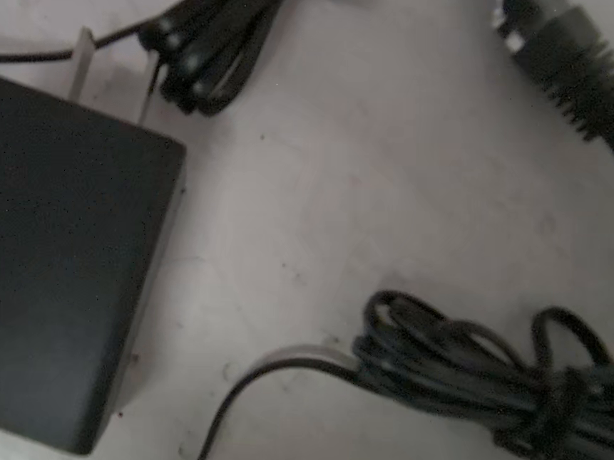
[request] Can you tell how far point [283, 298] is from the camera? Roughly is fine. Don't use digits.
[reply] ten centimetres
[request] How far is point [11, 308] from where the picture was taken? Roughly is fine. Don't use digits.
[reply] six centimetres
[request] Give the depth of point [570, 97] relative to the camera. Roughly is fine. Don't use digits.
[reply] eleven centimetres
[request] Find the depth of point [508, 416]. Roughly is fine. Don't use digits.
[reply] ten centimetres
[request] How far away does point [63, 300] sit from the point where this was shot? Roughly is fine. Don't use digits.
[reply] seven centimetres
